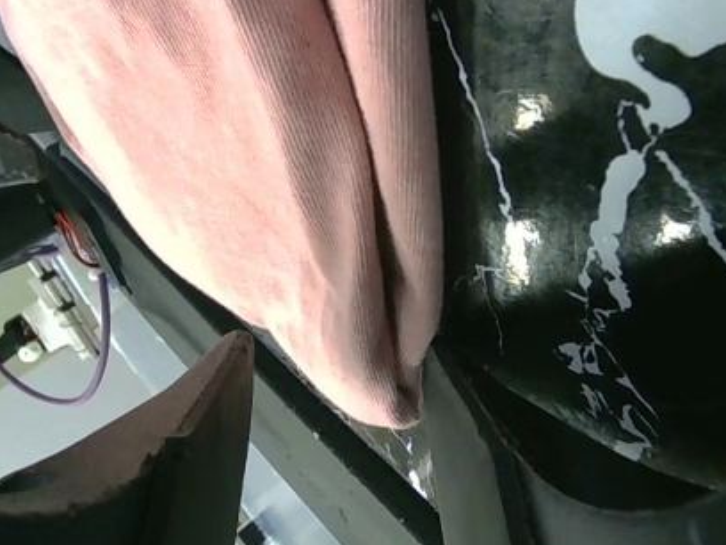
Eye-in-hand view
Follow the gripper's pointing line: does it get within 0.028 m of the pink cloth near (173, 79)? Answer yes or no. -> No.
In gripper-forward terms, how far away is the pink cloth near (173, 79) from the tips? -> Approximately 0.022 m.
